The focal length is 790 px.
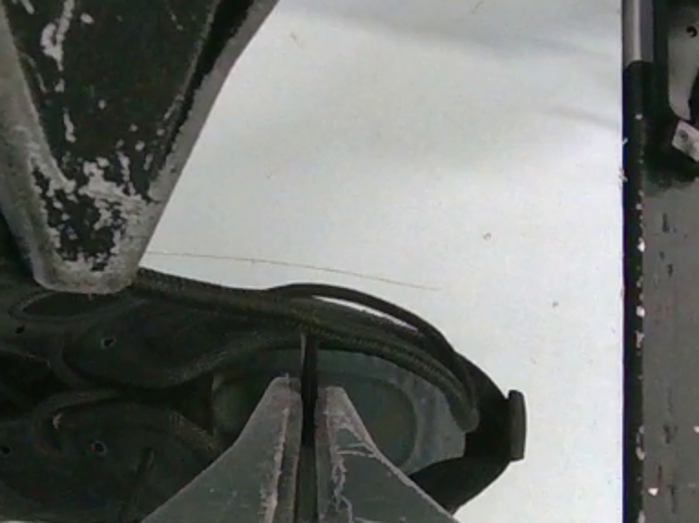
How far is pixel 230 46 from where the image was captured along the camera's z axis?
0.083 meters

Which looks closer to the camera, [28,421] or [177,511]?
[177,511]

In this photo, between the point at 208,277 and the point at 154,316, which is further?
the point at 208,277

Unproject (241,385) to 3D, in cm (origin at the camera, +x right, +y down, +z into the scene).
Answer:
(-3.1, 3.6, 22.4)

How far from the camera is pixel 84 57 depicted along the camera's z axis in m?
0.069

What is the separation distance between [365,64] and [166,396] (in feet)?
0.708

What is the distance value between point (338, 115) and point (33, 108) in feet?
0.995

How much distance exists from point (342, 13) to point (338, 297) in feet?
0.450

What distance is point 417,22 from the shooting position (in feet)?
1.270

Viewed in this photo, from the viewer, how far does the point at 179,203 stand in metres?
0.335

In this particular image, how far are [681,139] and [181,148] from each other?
36.7 cm

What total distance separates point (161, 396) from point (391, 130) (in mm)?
199

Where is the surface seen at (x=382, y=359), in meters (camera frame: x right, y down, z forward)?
(0.010, 0.032, 0.252)

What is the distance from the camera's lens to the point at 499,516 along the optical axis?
13.32 inches

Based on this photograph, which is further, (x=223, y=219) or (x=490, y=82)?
(x=490, y=82)

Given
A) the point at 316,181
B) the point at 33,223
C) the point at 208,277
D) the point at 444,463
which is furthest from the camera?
the point at 316,181

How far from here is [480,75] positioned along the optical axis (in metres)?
0.389

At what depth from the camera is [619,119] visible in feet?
1.326

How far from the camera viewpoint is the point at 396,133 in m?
0.370

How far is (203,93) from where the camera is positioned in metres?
0.083

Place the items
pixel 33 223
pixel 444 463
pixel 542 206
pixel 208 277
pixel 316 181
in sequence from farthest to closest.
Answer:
pixel 542 206, pixel 316 181, pixel 208 277, pixel 444 463, pixel 33 223

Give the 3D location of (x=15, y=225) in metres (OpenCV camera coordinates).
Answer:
(-0.033, -0.004, 0.076)

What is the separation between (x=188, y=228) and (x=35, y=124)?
26.9cm
